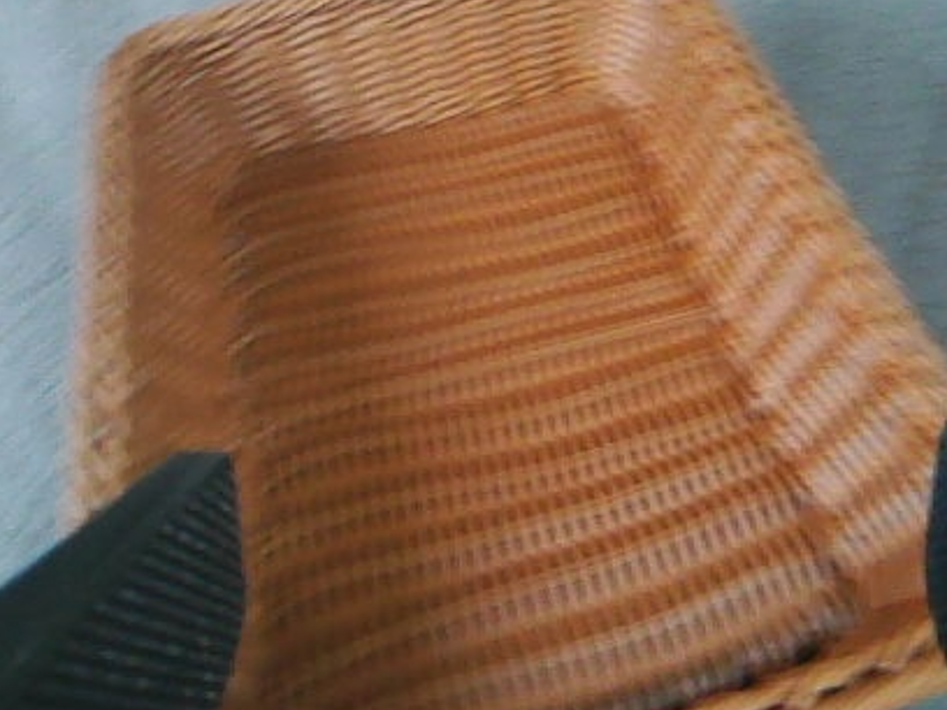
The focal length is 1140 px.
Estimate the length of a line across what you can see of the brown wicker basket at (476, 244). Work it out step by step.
Real size ≈ 24.3 cm
Edge pixels: (75, 471), (918, 322)
Size in pixels = √((918 - 75)² + (471 - 322)²) = 856 px
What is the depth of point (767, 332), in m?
0.386
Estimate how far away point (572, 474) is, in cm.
36.9
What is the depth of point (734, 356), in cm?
39.9
